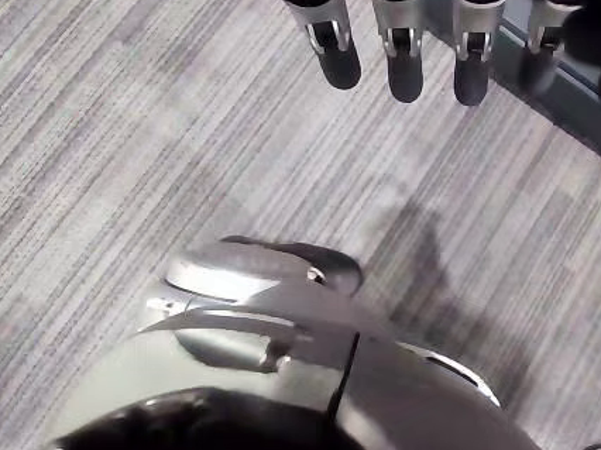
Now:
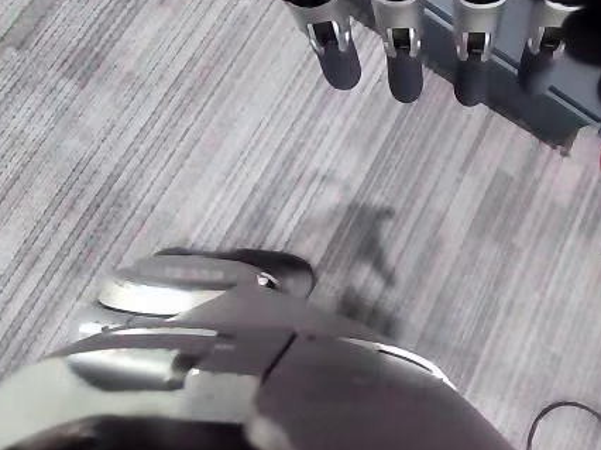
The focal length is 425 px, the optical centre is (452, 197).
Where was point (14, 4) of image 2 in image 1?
[124, 3]
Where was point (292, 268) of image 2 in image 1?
[341, 266]
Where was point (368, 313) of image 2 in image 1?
[411, 320]
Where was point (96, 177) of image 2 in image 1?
[178, 162]
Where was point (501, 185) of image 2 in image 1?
[559, 204]
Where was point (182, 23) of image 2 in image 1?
[266, 26]
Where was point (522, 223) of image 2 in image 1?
[579, 246]
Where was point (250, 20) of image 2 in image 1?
hidden
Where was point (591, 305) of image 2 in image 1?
out of view
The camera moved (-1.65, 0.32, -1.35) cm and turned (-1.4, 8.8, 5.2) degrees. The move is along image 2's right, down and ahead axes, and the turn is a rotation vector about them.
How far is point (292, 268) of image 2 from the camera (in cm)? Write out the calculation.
Same point in image 1: (341, 266)
Lens distortion: small
Without the rotation = (341, 266) rotated by (1.4, -8.8, -5.2) degrees = (275, 272)
Shift in x = 275 − 292 = -17 px
Pixels from centre = 275 − 452 = -177 px
Depth = (focal length × move right − pixels from centre × move ahead) / shift = (425 × (-1.65) − (-177) × (-1.35)) / (-17) = (-701.25 − 238.95) / (-17) = -940.2 / (-17) = 55.3 cm
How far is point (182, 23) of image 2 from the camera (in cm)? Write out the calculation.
Same point in image 1: (266, 26)
Lens distortion: small
Without the rotation = (266, 26) rotated by (1.4, -8.8, -5.2) degrees = (162, 20)
Shift in x = 162 − 182 = -20 px
Pixels from centre = 162 − 452 = -290 px
Depth = (focal length × move right − pixels from centre × move ahead) / shift = (425 × (-1.65) − (-290) × (-1.35)) / (-20) = (-701.25 − 391.5) / (-20) = -1092.75 / (-20) = 54.6 cm
